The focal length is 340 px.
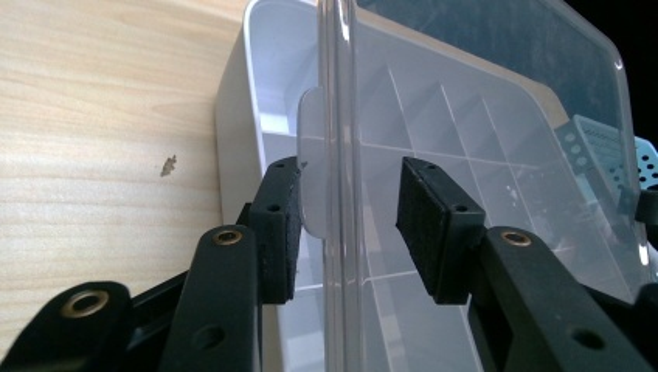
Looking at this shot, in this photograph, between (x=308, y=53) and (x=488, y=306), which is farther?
(x=308, y=53)

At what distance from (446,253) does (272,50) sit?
0.187 metres

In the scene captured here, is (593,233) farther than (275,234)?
Yes

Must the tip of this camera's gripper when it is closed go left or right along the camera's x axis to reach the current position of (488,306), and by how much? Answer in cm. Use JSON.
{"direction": "right", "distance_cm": 2.5}

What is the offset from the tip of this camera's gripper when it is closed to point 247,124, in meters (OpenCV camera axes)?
(-0.046, -0.029, 0.039)

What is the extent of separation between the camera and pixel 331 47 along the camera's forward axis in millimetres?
108

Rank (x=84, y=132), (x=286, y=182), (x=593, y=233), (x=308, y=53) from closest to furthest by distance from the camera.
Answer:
1. (x=286, y=182)
2. (x=84, y=132)
3. (x=308, y=53)
4. (x=593, y=233)

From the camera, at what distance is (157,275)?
173 millimetres

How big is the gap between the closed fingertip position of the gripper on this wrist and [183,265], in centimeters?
12.0

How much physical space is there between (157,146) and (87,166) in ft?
0.121

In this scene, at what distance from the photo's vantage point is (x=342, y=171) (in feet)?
0.330

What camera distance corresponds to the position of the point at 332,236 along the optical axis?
10.0cm

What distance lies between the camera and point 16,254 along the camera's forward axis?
14.8 centimetres

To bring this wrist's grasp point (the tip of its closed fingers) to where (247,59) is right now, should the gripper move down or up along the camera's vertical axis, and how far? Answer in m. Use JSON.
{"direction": "up", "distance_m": 0.061}

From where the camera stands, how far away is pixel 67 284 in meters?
0.153

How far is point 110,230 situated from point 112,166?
3.6 centimetres

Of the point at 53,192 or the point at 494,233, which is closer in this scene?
the point at 494,233

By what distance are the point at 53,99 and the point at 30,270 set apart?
91mm

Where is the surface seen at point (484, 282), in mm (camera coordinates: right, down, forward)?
(34, 21, 74)

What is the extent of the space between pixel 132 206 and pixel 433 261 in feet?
0.534

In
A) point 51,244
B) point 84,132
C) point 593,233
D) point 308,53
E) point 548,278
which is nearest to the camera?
point 548,278

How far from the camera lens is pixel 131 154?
0.622ft

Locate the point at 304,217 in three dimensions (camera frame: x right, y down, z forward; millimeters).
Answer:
(-7, 9, 100)

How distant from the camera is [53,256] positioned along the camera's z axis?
154mm

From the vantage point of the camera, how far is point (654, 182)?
1.747ft

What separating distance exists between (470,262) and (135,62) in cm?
22.7

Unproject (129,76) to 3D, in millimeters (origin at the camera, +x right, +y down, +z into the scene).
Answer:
(-123, -68, 207)
